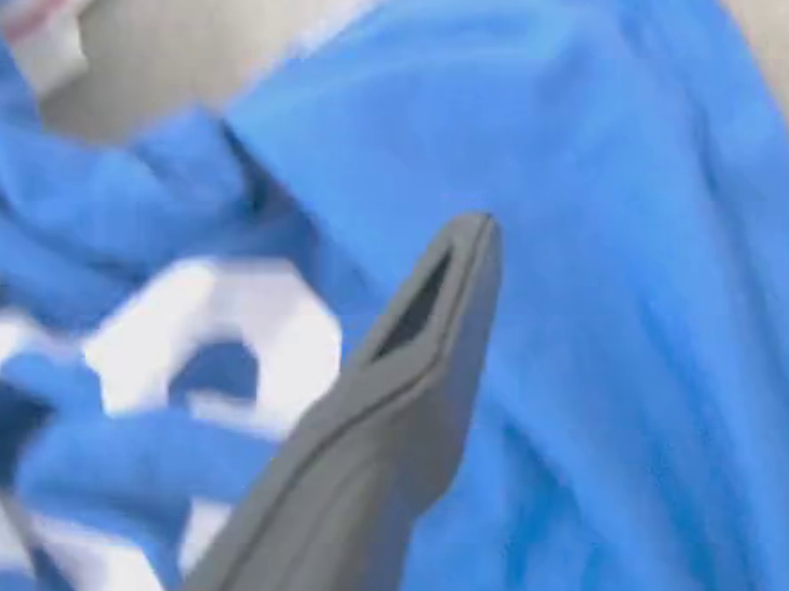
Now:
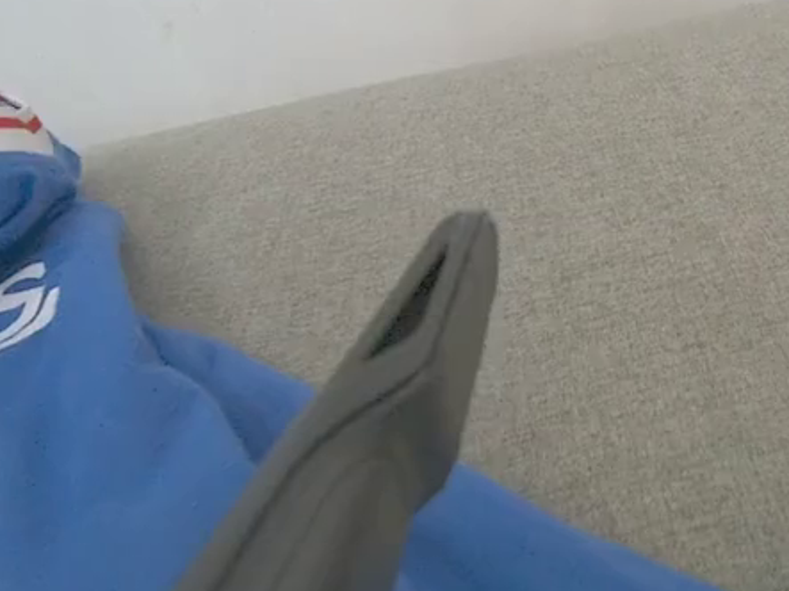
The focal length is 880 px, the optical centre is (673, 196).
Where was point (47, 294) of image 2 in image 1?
moved
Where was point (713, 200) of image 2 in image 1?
out of view
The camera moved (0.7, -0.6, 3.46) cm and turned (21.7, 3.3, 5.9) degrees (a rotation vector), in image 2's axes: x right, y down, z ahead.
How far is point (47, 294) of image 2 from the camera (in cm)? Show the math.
In image 1: it moved, so can't triangulate
Depth by eye ≈ 23.4 cm
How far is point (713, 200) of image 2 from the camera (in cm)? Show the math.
In image 1: out of view, so can't triangulate
Depth by eye ≈ 28.9 cm
